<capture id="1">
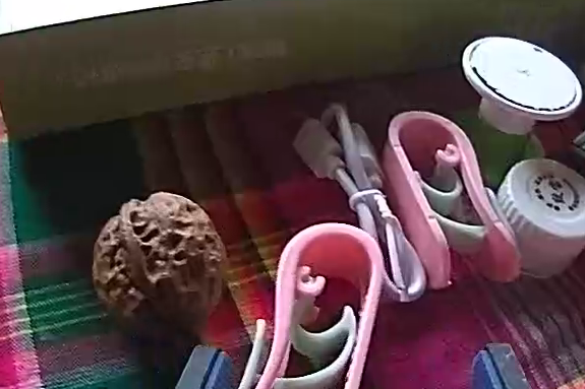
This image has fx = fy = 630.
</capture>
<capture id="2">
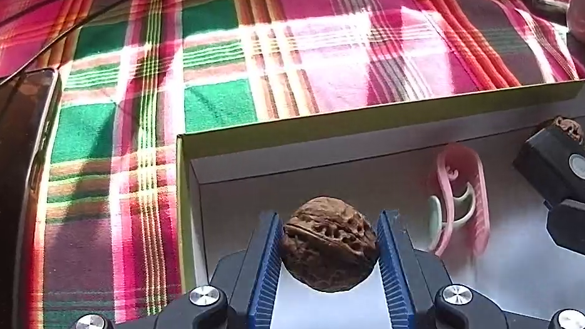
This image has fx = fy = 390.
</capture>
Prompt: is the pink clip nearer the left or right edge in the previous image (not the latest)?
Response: Right

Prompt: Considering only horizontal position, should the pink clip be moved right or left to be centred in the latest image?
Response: Left

